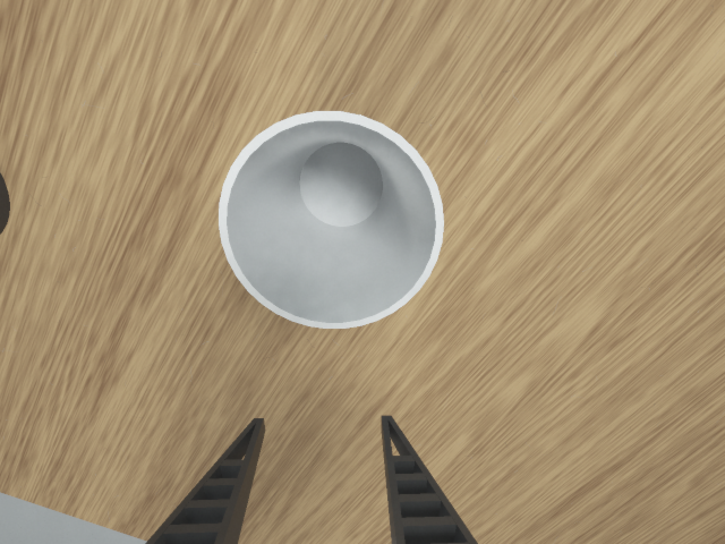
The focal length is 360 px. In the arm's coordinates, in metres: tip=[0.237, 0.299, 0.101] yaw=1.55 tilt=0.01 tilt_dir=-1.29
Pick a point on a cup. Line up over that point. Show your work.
Cup: at (331, 220)
Spot straight below the gripper: (339, 262)
Offset right in the image ≈ -0.005 m
Offset up in the image ≈ 0.033 m
Image right, in the arm's axes = (cos(yaw), sin(yaw)) = (cos(1.55), sin(1.55)) = (0.021, 1.000)
Image up, in the arm's axes = (-sin(yaw), cos(yaw)) = (-1.000, 0.021)
Move = offset right · image right + offset up · image up = -0.005 · (0.021, 1.000) + 0.033 · (-1.000, 0.021) = (-0.033, -0.004) m
Goal = tip + move = (0.237, 0.299) + (-0.033, -0.004) = (0.204, 0.295) m
Distance to move = √((-0.033)² + (-0.004)²) = 0.033 m
Already lined up (within 0.02 m)? 0.033 ≥ 0.02, so no
